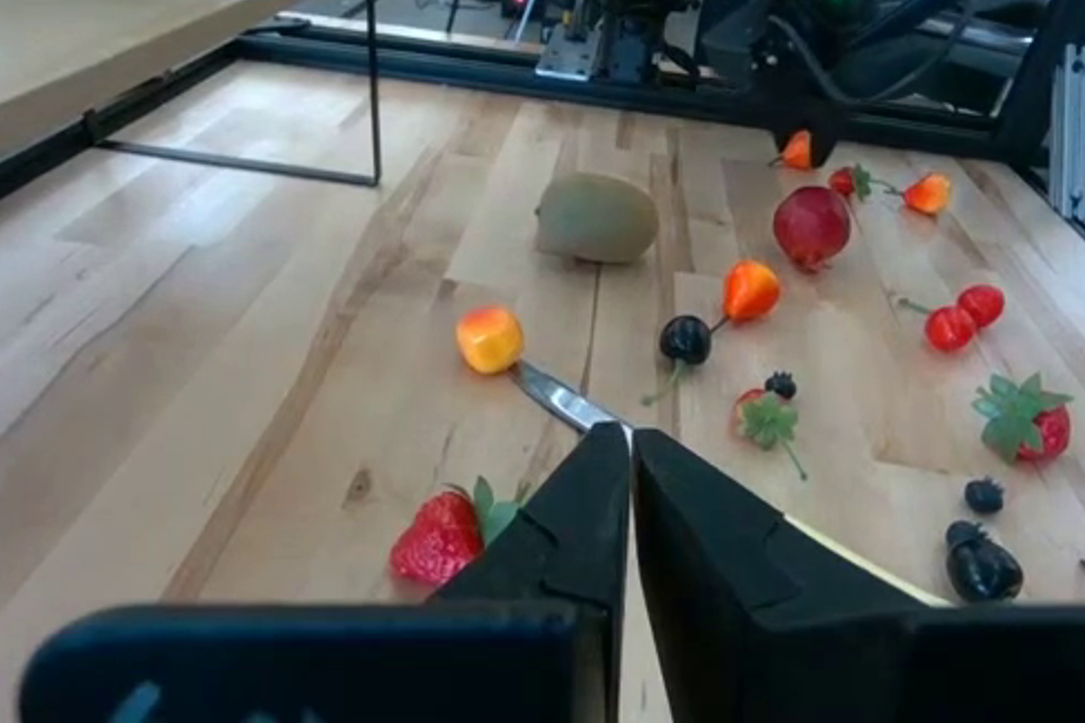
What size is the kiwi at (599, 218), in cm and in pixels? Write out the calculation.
Physical size ≈ 7.0 cm
Endpoints: (539, 218), (657, 218)
Size in the image = 657 - 539 = 118 px
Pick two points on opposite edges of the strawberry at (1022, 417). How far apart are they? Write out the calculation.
Physical size ≈ 3.3 cm
Endpoints: (1022, 385), (1022, 459)
Size in the image = 459 - 385 = 74 px
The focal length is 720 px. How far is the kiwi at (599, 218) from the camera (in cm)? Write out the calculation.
Depth = focal length × physical size / size in the image = 720 × 7.0 / 118 = 42.7 cm
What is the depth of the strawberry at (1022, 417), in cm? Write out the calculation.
Depth = focal length × physical size / size in the image = 720 × 3.3 / 74 = 32.1 cm
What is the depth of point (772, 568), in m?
0.064
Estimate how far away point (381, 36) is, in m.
0.712
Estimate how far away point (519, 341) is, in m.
0.338
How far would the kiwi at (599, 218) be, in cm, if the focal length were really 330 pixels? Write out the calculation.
Depth = focal length × physical size / size in the image = 330 × 7.0 / 118 = 19.6 cm
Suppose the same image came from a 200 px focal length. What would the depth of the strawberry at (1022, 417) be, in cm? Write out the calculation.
Depth = focal length × physical size / size in the image = 200 × 3.3 / 74 = 8.9 cm
